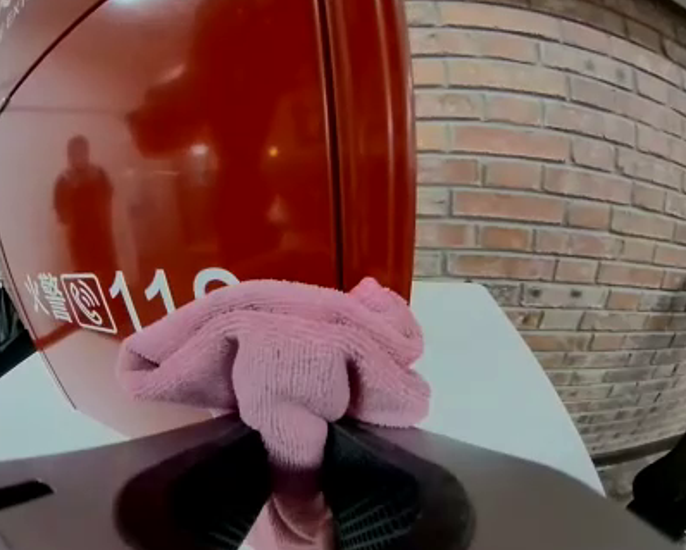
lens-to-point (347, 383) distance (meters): 0.077
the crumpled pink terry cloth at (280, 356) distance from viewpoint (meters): 0.071
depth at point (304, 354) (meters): 0.071
